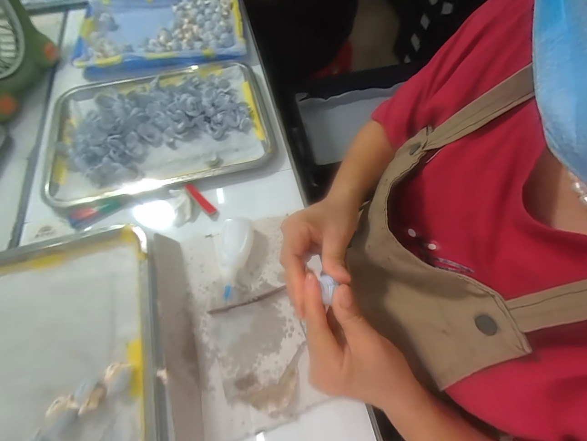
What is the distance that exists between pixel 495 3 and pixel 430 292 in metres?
0.244

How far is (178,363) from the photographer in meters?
0.277

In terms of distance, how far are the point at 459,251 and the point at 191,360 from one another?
0.289m

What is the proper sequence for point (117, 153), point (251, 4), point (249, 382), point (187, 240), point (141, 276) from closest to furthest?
point (249, 382)
point (141, 276)
point (187, 240)
point (117, 153)
point (251, 4)

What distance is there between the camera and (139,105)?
463 mm

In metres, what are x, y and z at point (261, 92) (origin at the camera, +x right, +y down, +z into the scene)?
(-0.060, -0.241, 0.513)

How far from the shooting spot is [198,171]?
41.1 centimetres

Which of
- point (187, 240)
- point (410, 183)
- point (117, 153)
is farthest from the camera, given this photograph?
point (117, 153)

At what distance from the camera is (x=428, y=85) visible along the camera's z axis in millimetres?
283

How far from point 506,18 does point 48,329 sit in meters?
0.550

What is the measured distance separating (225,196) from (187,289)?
5.93 inches

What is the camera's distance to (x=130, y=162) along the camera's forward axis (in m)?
0.429

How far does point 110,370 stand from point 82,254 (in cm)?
15.7

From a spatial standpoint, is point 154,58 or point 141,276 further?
point 154,58

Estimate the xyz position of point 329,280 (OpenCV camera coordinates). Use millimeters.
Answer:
(31, 51, 233)

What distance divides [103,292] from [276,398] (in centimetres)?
24.8

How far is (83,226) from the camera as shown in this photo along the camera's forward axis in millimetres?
375

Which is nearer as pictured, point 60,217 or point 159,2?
point 60,217

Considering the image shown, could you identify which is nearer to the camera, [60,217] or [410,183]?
[410,183]

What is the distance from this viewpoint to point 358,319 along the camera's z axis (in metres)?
0.218

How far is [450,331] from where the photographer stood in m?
0.211

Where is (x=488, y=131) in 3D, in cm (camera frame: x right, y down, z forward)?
(15.3, -7.0, 21.3)

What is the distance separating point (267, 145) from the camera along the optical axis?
1.416ft
